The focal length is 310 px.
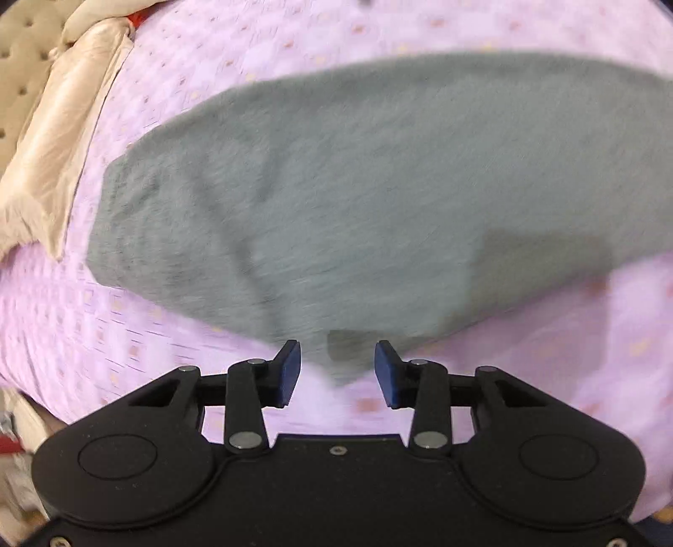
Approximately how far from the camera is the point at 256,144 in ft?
0.729

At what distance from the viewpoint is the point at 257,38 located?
0.920 ft

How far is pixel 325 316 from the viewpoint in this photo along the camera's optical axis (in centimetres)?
18.8

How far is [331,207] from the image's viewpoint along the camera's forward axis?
0.640ft

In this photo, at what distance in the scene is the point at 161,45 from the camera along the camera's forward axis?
36.6 centimetres

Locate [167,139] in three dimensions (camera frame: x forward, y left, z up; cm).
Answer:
(26.1, 17.6, 14.4)

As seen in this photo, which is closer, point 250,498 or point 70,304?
point 250,498

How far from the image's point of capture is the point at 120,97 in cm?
36.5

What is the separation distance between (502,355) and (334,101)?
0.692 feet

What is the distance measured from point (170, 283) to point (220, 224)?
0.211 ft

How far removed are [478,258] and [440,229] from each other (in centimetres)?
2.8

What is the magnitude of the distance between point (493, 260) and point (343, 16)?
0.299 meters

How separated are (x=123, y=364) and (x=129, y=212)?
0.153m

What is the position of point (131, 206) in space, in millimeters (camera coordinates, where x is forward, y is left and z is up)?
(259, 209, 74)

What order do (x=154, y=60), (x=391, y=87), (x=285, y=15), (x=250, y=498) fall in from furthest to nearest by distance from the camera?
(x=154, y=60), (x=285, y=15), (x=391, y=87), (x=250, y=498)

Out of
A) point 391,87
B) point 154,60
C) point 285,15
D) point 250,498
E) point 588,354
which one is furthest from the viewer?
point 154,60

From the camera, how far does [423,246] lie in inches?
6.92

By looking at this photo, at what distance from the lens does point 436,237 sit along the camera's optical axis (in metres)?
0.175

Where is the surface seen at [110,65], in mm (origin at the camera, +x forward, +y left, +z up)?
(416, 496, 463)

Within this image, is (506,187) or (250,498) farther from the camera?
(506,187)

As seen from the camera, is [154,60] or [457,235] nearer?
[457,235]

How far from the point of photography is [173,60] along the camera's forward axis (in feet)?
1.084

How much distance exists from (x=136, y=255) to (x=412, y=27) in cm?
33.4
